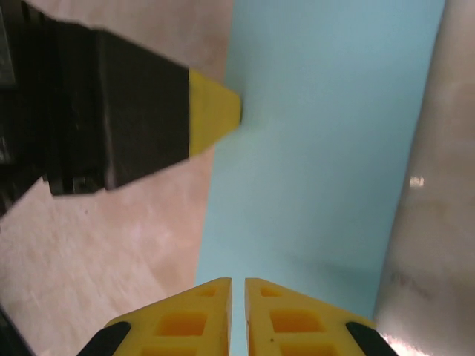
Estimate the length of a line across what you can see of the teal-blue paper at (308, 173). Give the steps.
True size ≈ 8.9 cm
Opposite edges: (215, 161), (401, 186)
Size in the image = √((401 - 215)² + (186 - 161)²) = 188 px
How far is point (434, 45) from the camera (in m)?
0.101
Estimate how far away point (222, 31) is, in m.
0.155
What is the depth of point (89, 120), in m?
0.094
